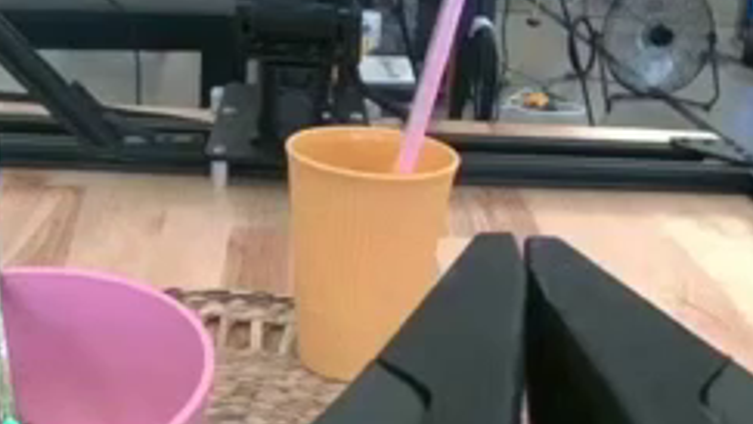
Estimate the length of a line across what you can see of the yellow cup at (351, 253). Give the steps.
Actual size ≈ 6.6 cm
Opposite edges: (292, 253), (435, 253)
Size in pixels = 435 - 292 = 143 px
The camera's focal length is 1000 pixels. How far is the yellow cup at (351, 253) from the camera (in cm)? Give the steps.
Depth = focal length × actual size / size in pixels = 1000 × 6.6 / 143 = 46.2 cm
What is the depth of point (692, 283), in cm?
63.8
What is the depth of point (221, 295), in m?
0.560
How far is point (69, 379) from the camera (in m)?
0.396
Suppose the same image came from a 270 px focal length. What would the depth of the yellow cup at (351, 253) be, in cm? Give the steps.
Depth = focal length × actual size / size in pixels = 270 × 6.6 / 143 = 12.5 cm
